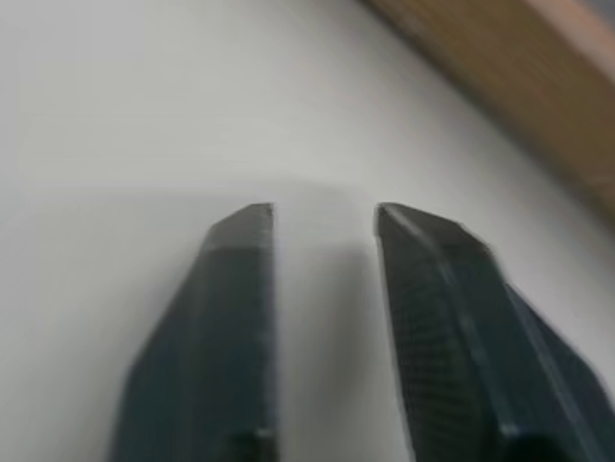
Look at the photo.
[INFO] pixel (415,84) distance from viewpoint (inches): 5.0
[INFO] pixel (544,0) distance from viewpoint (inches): 4.2
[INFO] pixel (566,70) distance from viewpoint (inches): 4.4
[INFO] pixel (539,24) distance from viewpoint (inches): 4.2
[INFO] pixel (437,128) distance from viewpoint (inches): 5.0
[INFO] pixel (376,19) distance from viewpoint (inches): 5.0
